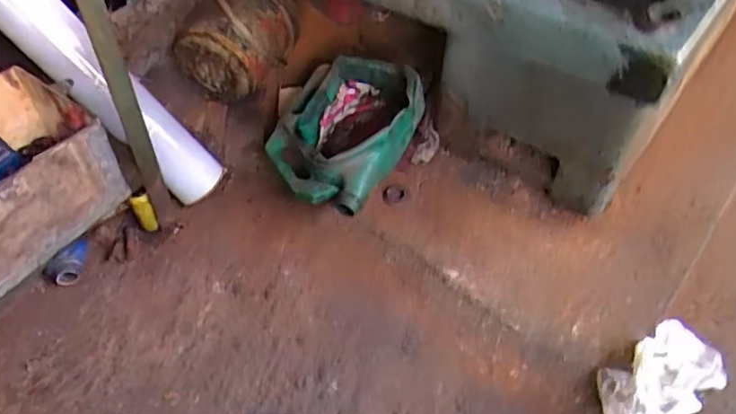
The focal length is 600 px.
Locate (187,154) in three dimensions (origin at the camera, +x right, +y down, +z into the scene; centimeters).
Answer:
(-31.7, -9.1, 103.8)

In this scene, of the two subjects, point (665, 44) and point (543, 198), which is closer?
point (665, 44)

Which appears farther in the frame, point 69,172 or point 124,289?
point 124,289

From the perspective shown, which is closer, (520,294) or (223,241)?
(520,294)

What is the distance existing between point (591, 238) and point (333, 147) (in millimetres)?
479

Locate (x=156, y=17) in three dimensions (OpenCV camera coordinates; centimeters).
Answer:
(-42.4, -37.9, 118.6)

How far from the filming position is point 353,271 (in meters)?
1.05

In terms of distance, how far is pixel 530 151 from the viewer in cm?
105.2

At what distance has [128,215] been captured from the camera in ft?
3.40

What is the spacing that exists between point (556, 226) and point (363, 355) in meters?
0.39

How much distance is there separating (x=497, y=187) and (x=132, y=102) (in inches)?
25.75

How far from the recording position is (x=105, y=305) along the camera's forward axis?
39.05 inches

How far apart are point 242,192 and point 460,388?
529mm

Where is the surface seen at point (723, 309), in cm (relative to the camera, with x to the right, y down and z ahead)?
(57.7, 16.7, 101.9)

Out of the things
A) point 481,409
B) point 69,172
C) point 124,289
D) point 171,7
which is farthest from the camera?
point 171,7

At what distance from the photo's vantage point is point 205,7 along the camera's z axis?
110.9cm

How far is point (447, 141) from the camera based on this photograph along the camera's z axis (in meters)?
1.15

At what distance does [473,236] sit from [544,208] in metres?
0.14

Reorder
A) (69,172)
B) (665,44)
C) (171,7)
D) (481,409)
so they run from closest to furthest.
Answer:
(665,44)
(69,172)
(481,409)
(171,7)

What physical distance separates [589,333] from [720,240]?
364mm

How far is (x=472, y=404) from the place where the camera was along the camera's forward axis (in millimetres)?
889

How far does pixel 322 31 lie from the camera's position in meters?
1.36

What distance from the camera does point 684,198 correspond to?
1.08m
